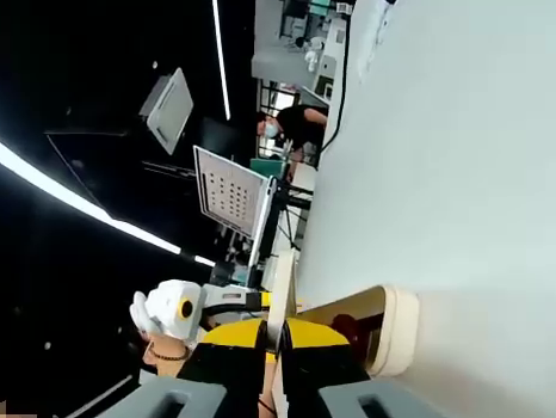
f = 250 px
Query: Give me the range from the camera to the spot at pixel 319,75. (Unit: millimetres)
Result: approx. 3151 mm
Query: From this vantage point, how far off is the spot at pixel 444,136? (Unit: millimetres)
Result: approx. 146 mm
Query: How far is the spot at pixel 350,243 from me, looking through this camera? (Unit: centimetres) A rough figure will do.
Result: approx. 31 cm
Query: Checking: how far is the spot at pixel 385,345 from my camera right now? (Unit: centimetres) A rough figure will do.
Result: approx. 11 cm
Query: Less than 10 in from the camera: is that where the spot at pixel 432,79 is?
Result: yes
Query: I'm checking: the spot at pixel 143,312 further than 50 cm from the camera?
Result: no
